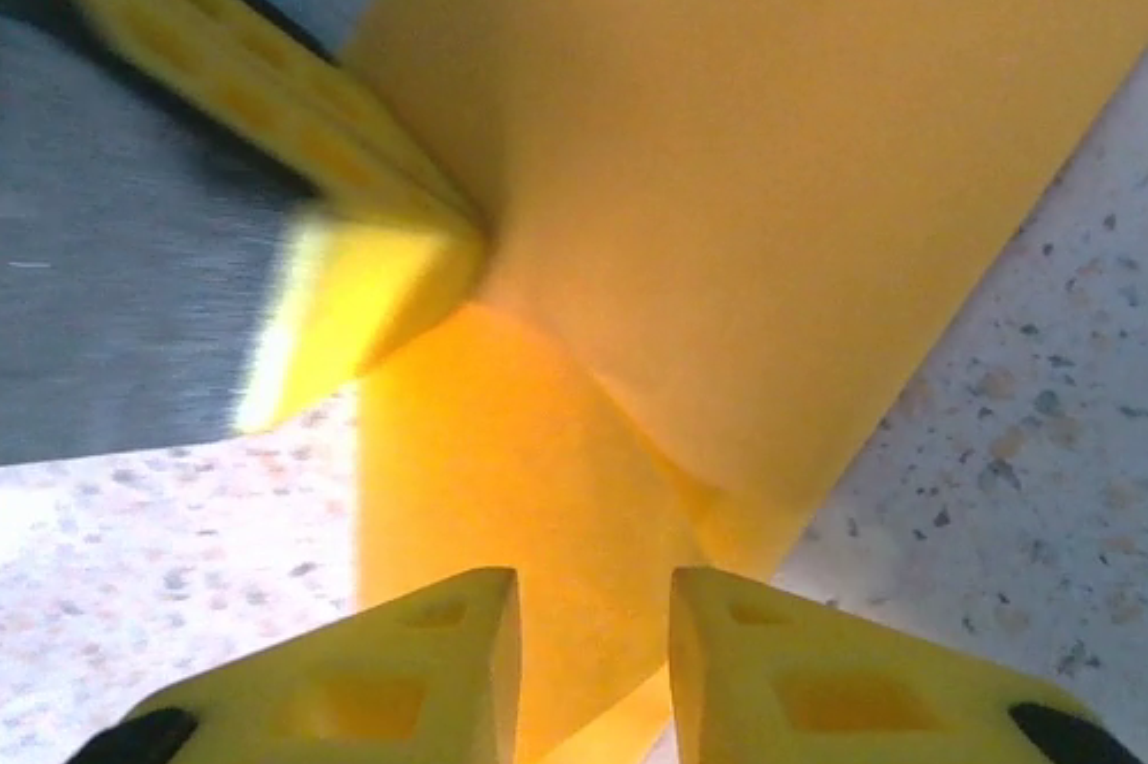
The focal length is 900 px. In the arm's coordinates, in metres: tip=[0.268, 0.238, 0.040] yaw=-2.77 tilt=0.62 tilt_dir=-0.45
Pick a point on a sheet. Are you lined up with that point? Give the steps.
Sheet: at (808, 63)
Spot straight below the gripper: (700, 526)
Offset right in the image ≈ 0.015 m
Offset up in the image ≈ 0.061 m
Image right, in the arm's axes = (cos(yaw), sin(yaw)) = (cos(-2.77), sin(-2.77)) = (-0.932, -0.363)
Image up, in the arm's axes = (-sin(yaw), cos(yaw)) = (0.363, -0.932)
Move = offset right * image right + offset up * image up = 0.015 * (-0.932, -0.363) + 0.061 * (0.363, -0.932) = (0.008, -0.062) m
Target = tip + move = (0.268, 0.238) + (0.008, -0.062) = (0.276, 0.176) m
Length of the move = sqrt(0.008^2 + (-0.062)^2) = 0.063 m
Lined up (within 0.02 m)? 0.063 >= 0.02, so no
